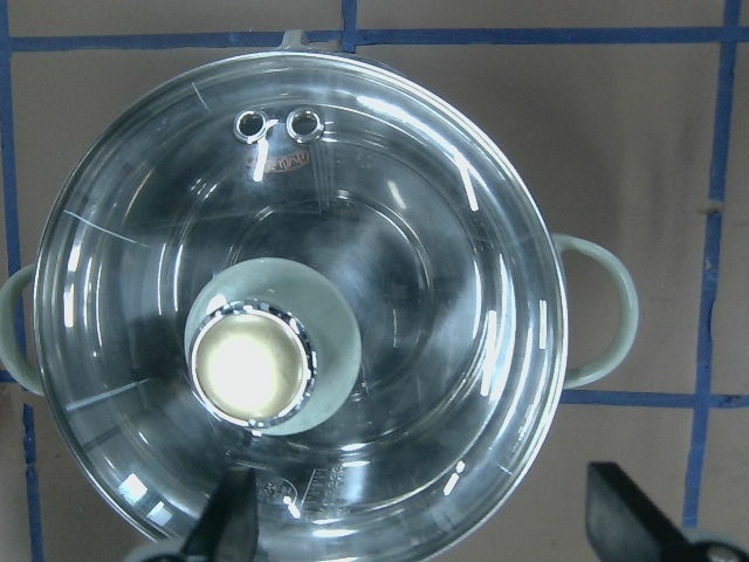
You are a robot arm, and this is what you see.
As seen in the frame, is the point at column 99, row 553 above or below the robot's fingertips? Below
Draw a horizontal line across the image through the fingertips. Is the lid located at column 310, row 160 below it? No
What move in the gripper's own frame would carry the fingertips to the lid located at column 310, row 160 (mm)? Left: 49 millimetres / up: 108 millimetres / forward: 157 millimetres
